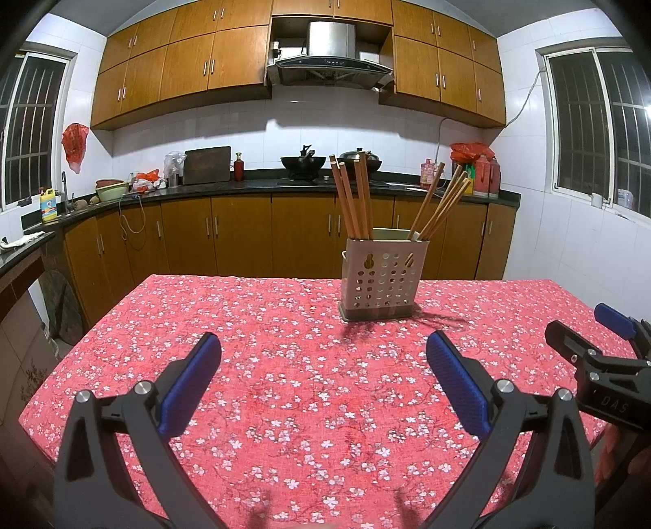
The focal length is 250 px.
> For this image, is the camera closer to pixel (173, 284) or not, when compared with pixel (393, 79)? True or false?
true
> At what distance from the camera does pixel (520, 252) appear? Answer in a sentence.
As far as I can tell, pixel (520, 252) is 1.55 m from the camera.
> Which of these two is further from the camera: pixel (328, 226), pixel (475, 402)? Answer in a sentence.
Measured from the camera, the farther of pixel (328, 226) and pixel (475, 402) is pixel (328, 226).
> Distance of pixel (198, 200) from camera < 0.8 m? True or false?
false
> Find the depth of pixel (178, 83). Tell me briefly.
In camera coordinates, pixel (178, 83) has a depth of 1.17 m.
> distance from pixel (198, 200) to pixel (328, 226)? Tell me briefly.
Between pixel (198, 200) and pixel (328, 226), the distance is 0.80 m.
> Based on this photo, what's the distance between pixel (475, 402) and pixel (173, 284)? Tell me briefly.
The 3D distance between pixel (475, 402) and pixel (173, 284) comes to 0.57 m.
